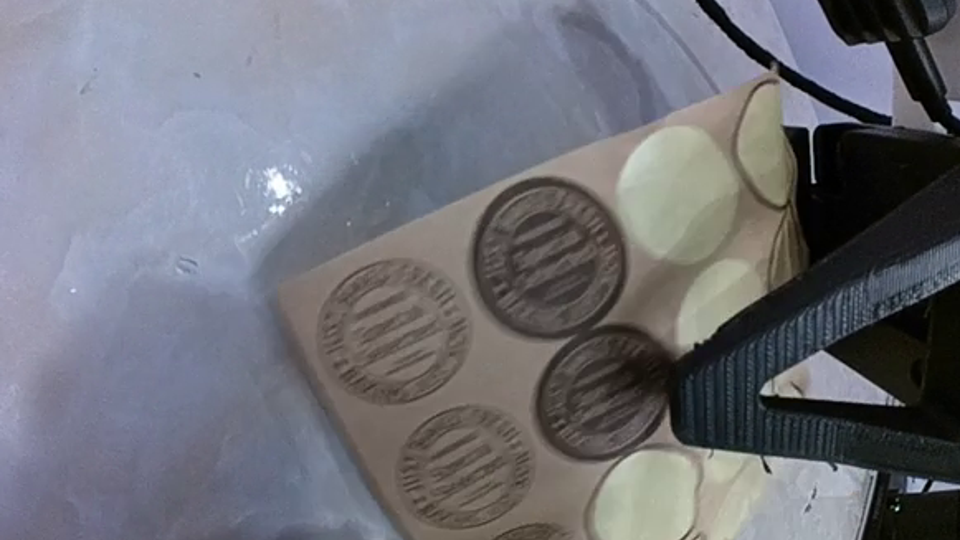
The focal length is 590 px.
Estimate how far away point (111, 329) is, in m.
0.07
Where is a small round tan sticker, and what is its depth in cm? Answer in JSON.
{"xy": [394, 326], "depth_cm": 9.5}
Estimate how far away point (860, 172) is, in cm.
12.7
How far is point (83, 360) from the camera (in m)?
0.07
